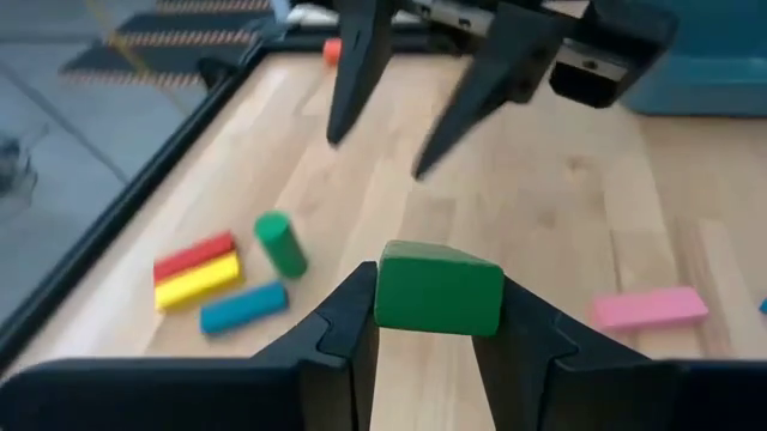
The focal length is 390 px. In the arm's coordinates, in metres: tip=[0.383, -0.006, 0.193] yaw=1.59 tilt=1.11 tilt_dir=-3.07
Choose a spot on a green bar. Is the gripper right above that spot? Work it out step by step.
Green bar: pixel (440, 287)
Going straight down, the gripper lands: below the picture
Offset right in the picture ~ 0.004 m
Offset up in the picture ~ -0.020 m, ignoring height (the point only appears above the landing spot because of the viewpoint)
Picture right, in the arm's axes = (cos(yaw), sin(yaw)) = (cos(1.59), sin(1.59)) = (-0.019, 1.000)
Picture up, in the arm's axes = (-sin(yaw), cos(yaw)) = (-1.000, -0.019)
Move = offset right * picture right + offset up * picture up = 0.004 * (-0.019, 1.000) + (-0.020) * (-1.000, -0.019) = (0.020, 0.004) m
New position = tip + move = (0.383, -0.006) + (0.020, 0.004) = (0.403, -0.002) m
Length of the move = sqrt(0.020**2 + 0.004**2) = 0.02040 m
Lined up (within 0.02 m)? 0.02040 >= 0.02, so no
